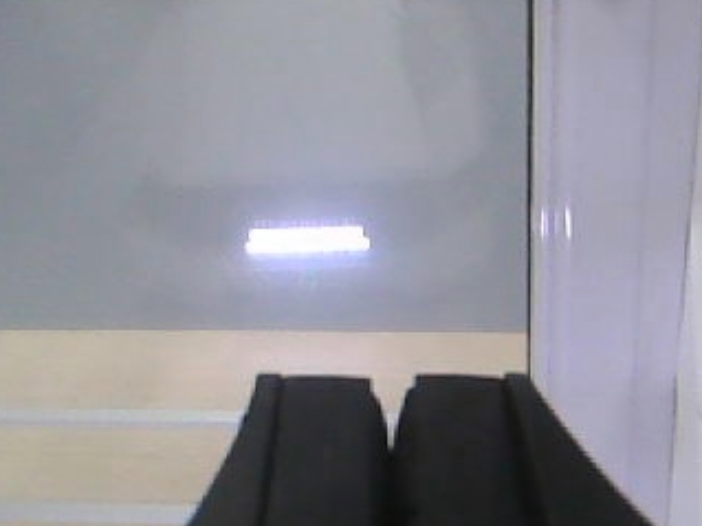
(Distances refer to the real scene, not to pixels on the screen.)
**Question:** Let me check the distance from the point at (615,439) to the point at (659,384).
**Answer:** 2.4 inches

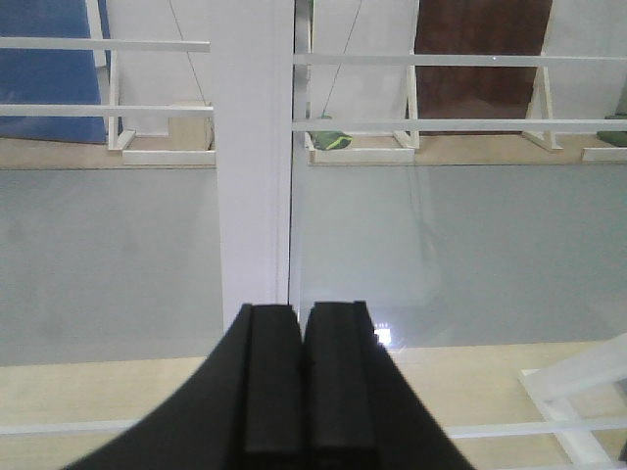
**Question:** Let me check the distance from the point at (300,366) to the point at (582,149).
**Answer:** 22.1 inches

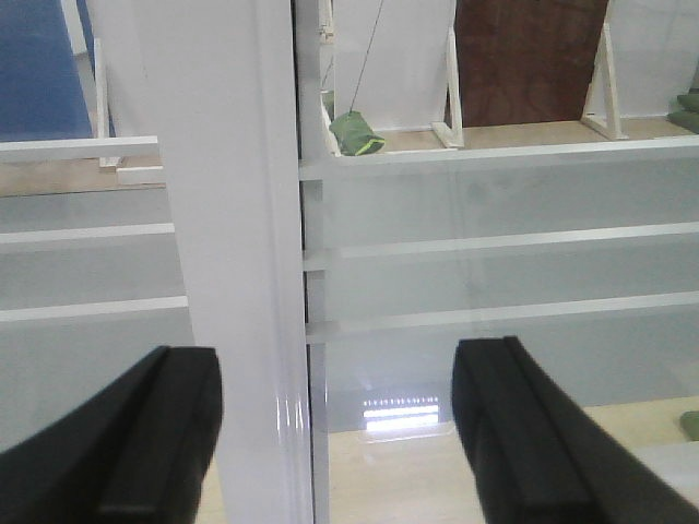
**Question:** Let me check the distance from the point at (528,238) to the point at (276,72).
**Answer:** 8.1 inches

